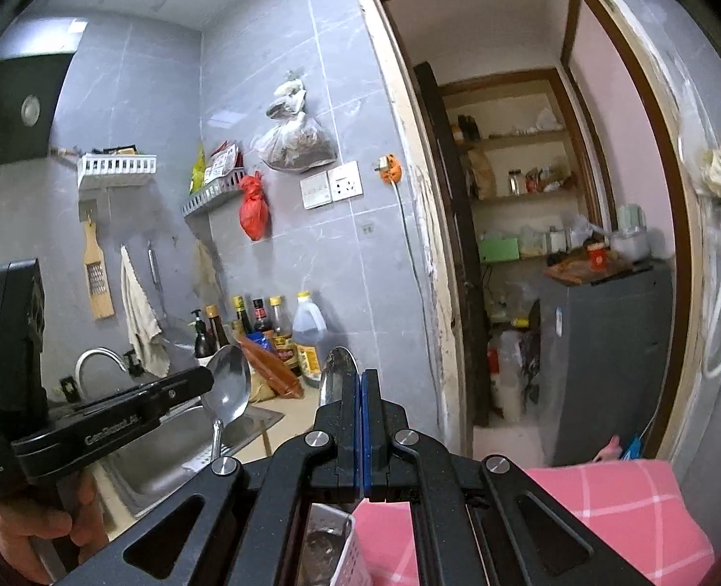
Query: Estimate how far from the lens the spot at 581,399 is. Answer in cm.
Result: 80.0 cm
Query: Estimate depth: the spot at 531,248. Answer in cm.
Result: 156.4 cm
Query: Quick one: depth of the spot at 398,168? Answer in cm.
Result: 61.3 cm
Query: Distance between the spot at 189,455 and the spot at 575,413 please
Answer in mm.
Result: 1286 mm
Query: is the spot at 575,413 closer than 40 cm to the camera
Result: No
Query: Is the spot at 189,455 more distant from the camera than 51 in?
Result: No
